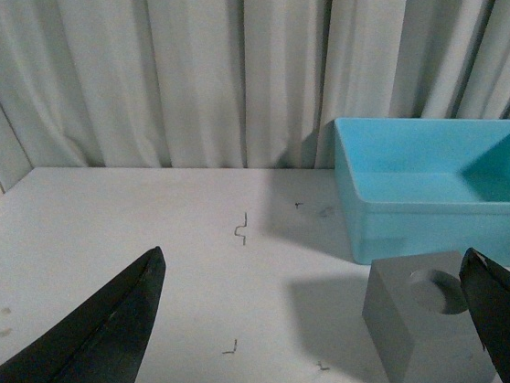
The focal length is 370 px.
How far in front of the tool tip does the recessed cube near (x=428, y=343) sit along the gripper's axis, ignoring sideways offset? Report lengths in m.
Around 0.097 m to go.
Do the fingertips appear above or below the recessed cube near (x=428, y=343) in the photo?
In the photo, the fingertips are above the recessed cube near (x=428, y=343).
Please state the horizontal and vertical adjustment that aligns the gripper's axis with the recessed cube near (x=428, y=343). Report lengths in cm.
Shift 11.0 cm right and 17.9 cm down.
